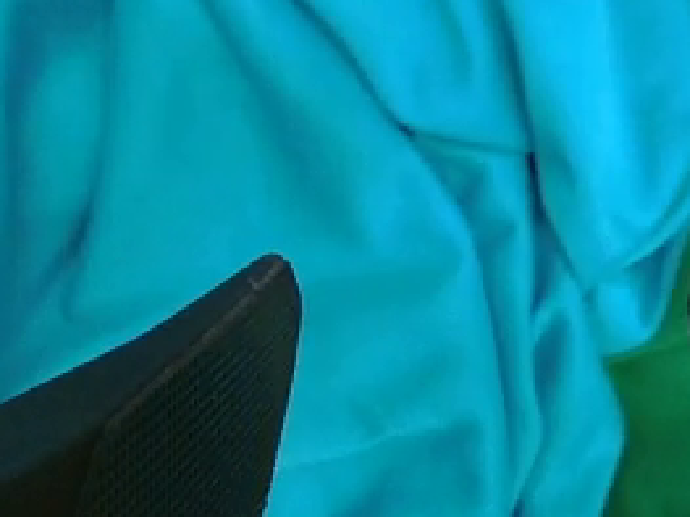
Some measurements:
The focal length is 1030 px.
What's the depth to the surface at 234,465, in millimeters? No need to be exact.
125 mm

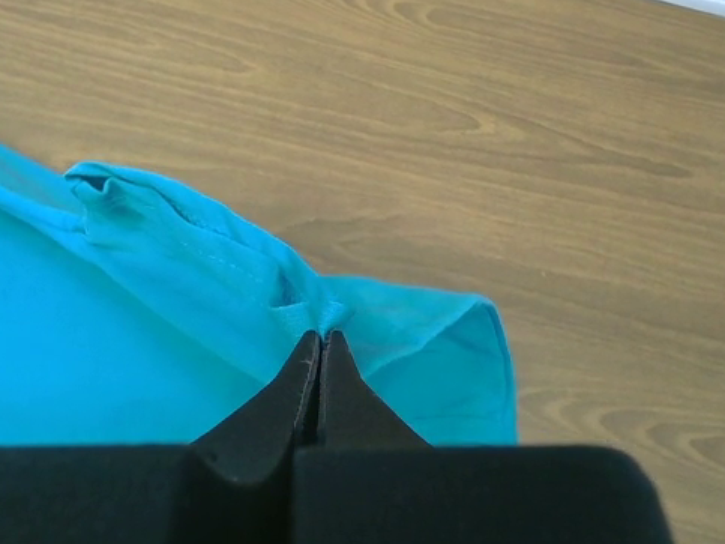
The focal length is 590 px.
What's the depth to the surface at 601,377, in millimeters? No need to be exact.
328 mm

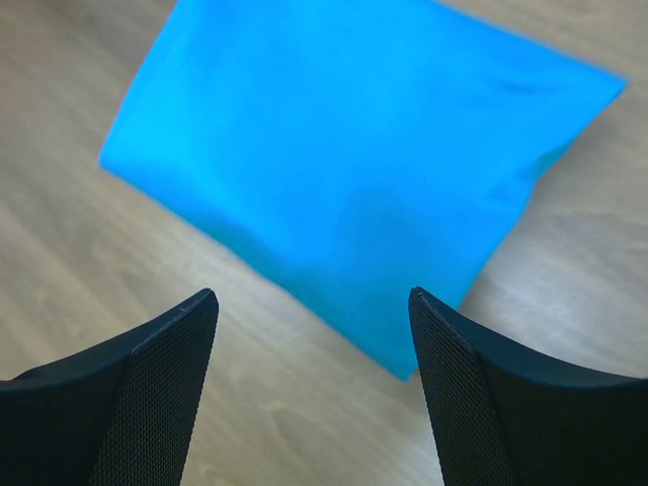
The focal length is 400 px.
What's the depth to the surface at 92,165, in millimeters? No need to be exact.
322 mm

